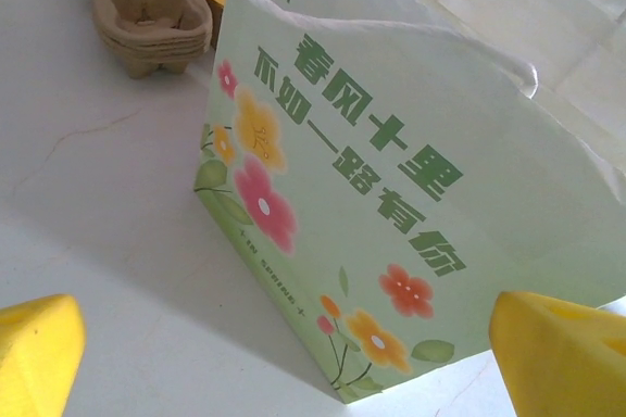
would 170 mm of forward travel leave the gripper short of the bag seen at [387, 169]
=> No
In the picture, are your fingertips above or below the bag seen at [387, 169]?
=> Below
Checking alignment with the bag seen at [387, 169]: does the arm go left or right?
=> right
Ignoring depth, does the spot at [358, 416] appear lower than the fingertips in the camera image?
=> Yes
